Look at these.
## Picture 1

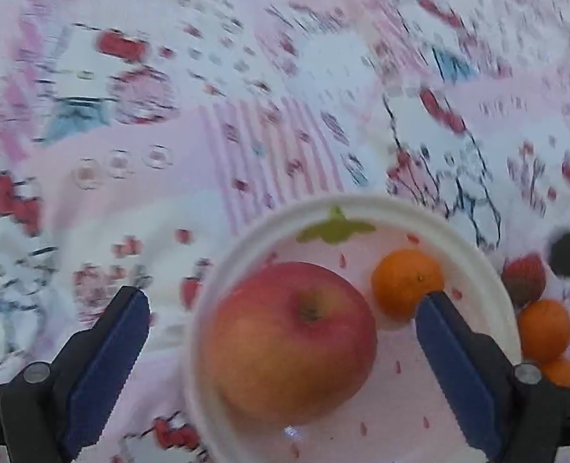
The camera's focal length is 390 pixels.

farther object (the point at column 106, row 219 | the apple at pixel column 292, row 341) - the point at column 106, row 219
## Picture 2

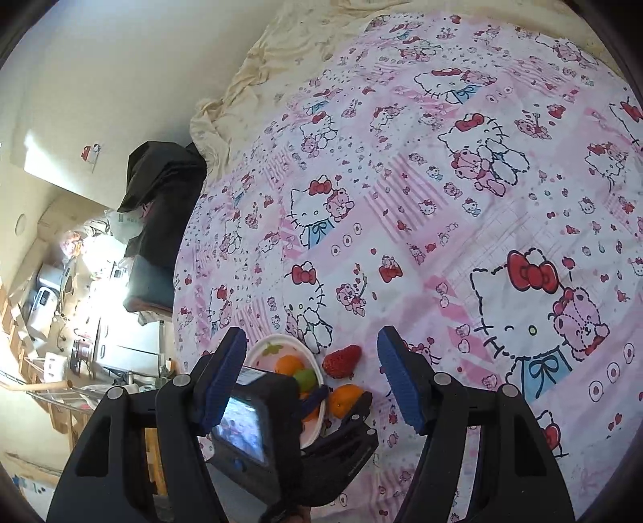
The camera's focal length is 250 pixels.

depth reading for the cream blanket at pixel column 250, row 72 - 98.6 centimetres
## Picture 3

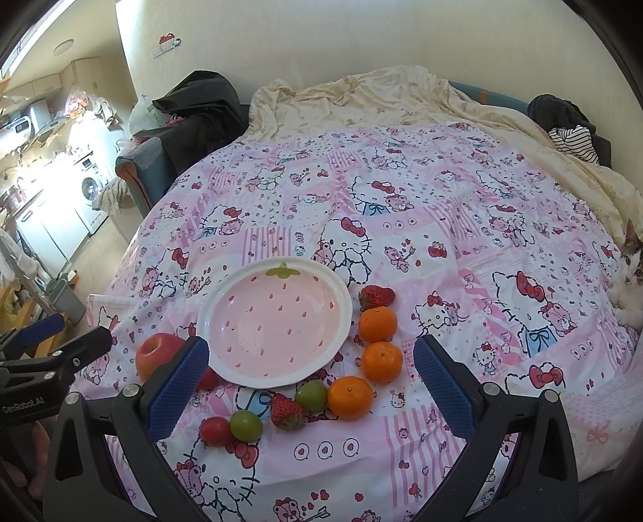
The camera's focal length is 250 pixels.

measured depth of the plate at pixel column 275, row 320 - 31.9 centimetres
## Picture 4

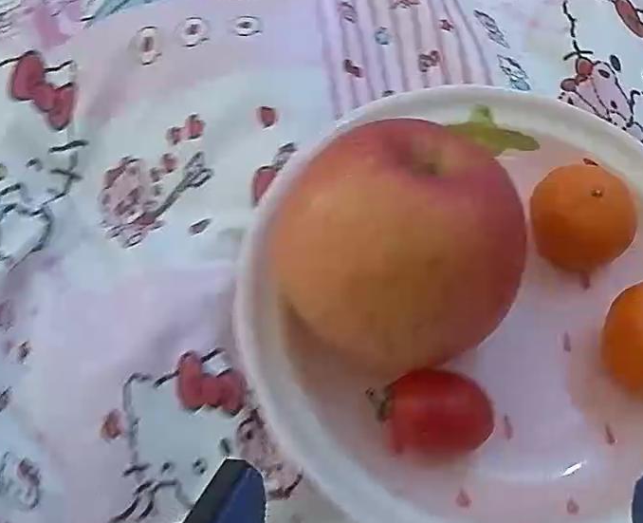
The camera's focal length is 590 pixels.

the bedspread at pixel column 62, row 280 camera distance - 20.7 centimetres
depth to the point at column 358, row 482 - 16.7 centimetres
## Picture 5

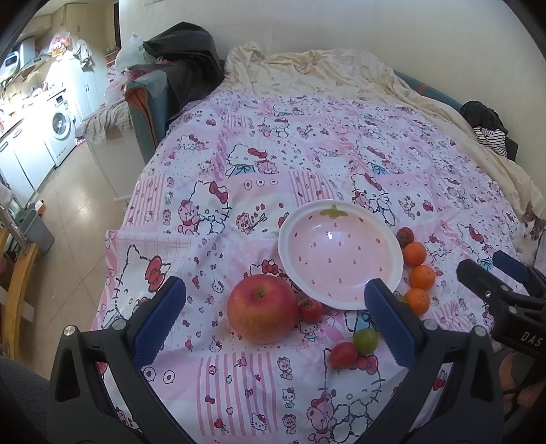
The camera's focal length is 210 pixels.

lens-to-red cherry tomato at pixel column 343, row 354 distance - 18.5 centimetres
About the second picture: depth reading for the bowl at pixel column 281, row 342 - 36.6 centimetres
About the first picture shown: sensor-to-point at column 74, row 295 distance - 20.4 centimetres
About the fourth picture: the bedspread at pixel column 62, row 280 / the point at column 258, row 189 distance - 8.3 centimetres
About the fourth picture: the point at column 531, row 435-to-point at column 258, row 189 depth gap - 3.3 centimetres
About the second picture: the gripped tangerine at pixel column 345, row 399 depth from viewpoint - 23.7 centimetres
